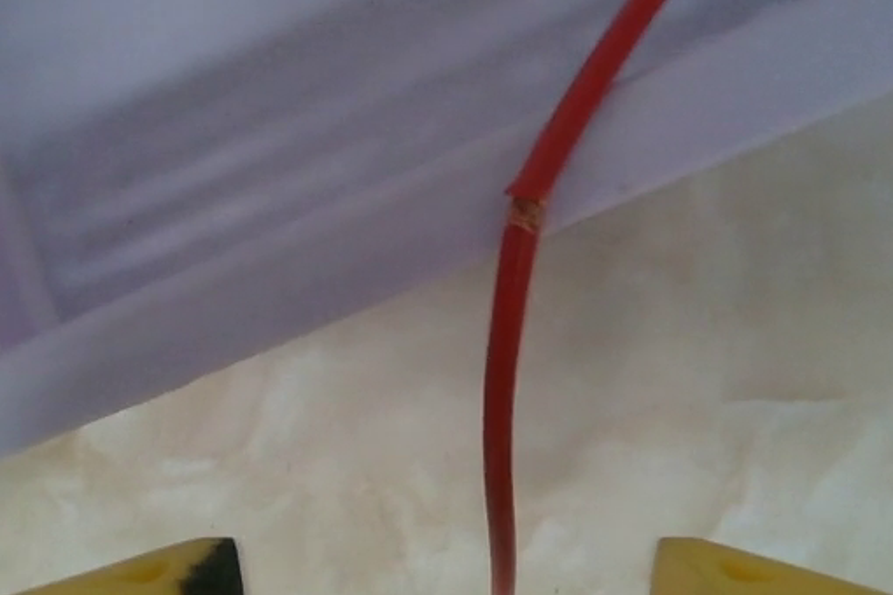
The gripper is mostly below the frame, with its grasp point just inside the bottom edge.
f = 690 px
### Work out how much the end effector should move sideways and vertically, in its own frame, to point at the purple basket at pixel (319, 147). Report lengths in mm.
Left: 27 mm, up: 39 mm.

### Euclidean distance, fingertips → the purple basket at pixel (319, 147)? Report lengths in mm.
Approximately 97 mm.

